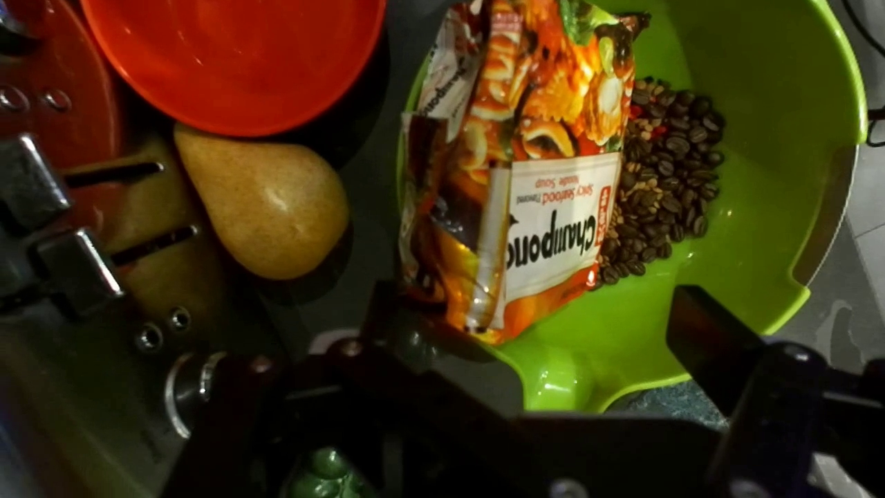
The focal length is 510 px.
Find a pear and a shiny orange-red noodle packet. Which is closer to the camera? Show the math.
Pear: at (269, 200), depth ≈ 24.4 cm
Shiny orange-red noodle packet: at (545, 138), depth ≈ 18.4 cm
Depths: 18.4 < 24.4
Answer: shiny orange-red noodle packet
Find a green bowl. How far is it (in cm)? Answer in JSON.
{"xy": [774, 89], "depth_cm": 23.2}
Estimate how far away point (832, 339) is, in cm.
31.7
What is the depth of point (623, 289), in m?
0.285
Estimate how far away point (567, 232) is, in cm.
21.3
